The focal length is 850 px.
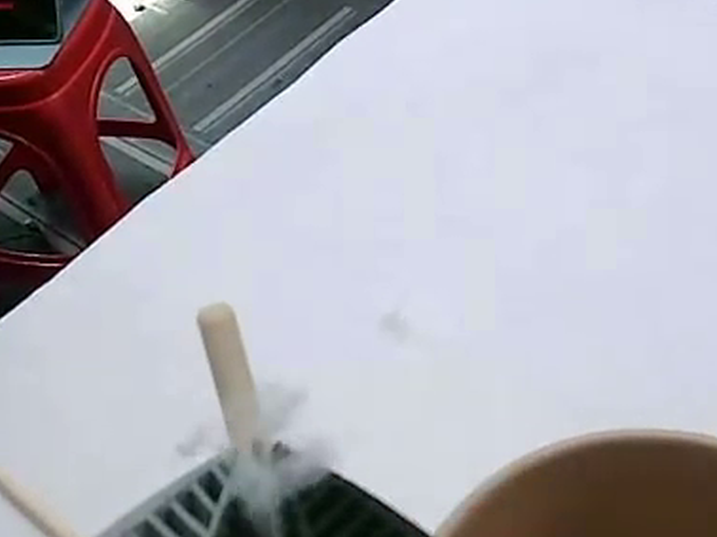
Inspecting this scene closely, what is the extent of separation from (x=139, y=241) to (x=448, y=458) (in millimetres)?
203

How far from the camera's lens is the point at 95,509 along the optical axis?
34.3 centimetres

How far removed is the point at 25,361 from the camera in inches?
15.72

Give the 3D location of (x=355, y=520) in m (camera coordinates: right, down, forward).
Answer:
(0.000, 0.033, 0.112)

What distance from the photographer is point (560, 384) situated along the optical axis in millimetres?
360

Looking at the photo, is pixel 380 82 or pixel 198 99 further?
pixel 198 99

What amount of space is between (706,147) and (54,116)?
93.6 centimetres

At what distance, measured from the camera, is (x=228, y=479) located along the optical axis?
0.119 metres

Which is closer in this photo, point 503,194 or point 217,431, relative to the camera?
point 217,431

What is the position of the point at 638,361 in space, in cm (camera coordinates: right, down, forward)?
(11.6, 3.9, 36.3)

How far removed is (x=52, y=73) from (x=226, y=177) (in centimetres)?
78.0

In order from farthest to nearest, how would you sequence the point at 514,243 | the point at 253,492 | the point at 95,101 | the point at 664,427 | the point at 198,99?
the point at 198,99 > the point at 95,101 > the point at 514,243 > the point at 664,427 > the point at 253,492

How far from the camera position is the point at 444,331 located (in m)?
0.385

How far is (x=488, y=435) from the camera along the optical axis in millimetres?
348

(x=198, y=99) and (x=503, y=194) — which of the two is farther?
(x=198, y=99)

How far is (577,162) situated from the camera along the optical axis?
1.461 ft

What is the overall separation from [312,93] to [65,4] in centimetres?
82.4

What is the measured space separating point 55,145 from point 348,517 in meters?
1.167

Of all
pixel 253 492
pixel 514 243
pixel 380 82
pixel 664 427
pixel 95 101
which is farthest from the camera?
pixel 95 101

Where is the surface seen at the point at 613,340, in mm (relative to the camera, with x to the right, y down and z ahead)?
(109, 31, 372)

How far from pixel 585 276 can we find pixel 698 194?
0.074m

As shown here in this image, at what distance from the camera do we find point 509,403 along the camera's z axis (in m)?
0.357

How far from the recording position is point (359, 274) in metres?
0.414
